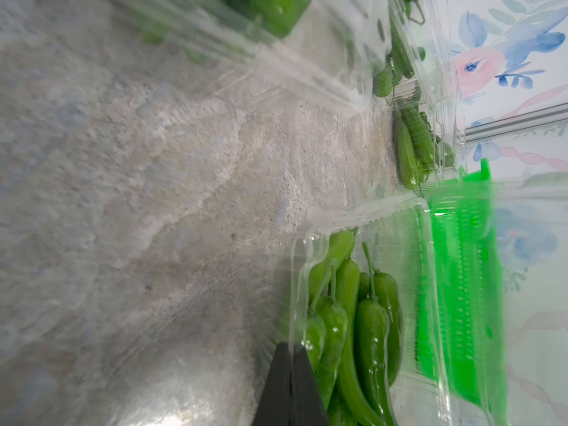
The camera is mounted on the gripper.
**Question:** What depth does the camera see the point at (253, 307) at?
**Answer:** 13.0cm from the camera.

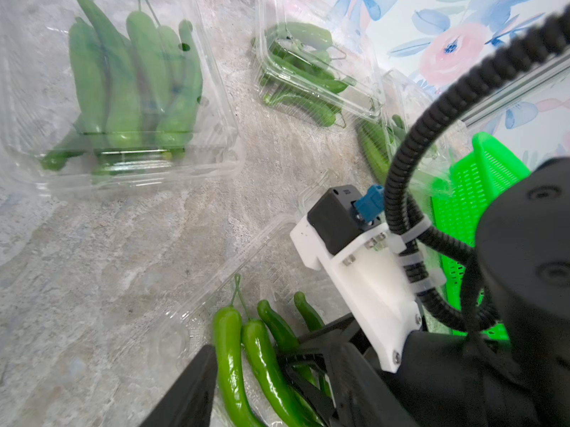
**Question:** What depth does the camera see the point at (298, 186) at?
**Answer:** 27.6cm from the camera.

